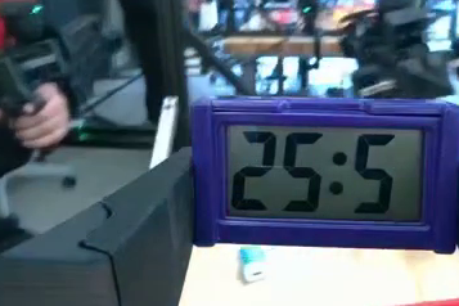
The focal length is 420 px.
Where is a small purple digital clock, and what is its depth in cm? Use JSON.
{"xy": [327, 171], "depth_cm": 9.2}
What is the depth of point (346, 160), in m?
0.092
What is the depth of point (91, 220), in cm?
6.7
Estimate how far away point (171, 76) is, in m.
0.746
